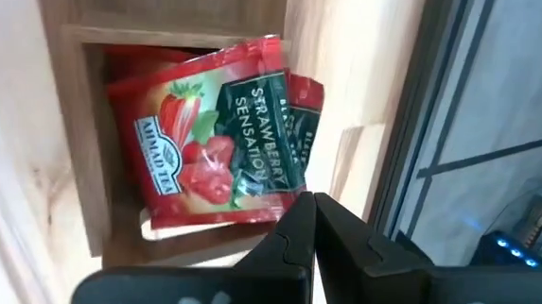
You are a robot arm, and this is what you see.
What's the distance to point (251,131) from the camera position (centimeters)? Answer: 11.3cm
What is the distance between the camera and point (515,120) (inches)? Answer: 76.8in
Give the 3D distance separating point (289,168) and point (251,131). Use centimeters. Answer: 2.0cm
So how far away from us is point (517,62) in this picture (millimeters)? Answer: 1664mm
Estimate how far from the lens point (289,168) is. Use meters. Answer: 0.116m
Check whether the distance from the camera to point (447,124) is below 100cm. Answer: no
